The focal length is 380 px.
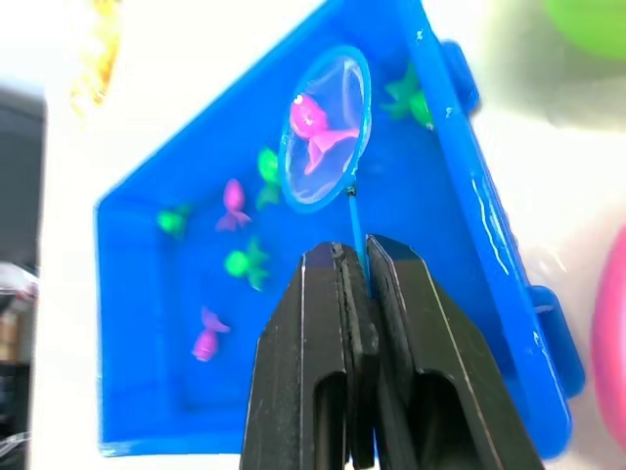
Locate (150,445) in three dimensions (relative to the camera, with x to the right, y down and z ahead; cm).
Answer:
(-9.9, 12.7, 22.7)

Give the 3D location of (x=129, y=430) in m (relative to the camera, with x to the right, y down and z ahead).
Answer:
(-0.128, 0.135, 0.260)

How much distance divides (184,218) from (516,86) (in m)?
0.26

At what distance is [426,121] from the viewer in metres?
0.19

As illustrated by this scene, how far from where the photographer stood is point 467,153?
132mm

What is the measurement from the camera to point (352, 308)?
6.6cm

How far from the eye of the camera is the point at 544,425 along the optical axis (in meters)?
0.11

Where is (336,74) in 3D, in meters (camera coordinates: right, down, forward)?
(0.009, -0.068, 0.163)

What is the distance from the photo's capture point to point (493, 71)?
0.19 m

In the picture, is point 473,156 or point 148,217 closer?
point 473,156

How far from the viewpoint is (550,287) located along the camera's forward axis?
0.15 m

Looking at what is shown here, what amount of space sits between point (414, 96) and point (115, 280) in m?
0.25

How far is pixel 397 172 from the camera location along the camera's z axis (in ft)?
0.66

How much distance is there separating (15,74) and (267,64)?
0.89 m

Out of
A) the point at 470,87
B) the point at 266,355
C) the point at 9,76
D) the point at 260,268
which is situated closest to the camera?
the point at 266,355

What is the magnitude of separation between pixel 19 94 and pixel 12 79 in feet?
0.14

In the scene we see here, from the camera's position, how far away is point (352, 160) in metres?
0.16

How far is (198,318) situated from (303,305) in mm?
252

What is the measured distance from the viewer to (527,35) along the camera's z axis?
0.18 m

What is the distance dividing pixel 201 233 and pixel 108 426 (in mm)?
148

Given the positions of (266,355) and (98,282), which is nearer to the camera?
(266,355)

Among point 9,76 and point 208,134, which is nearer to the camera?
point 208,134

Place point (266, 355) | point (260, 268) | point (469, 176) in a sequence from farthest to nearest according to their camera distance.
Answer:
point (260, 268) > point (469, 176) > point (266, 355)
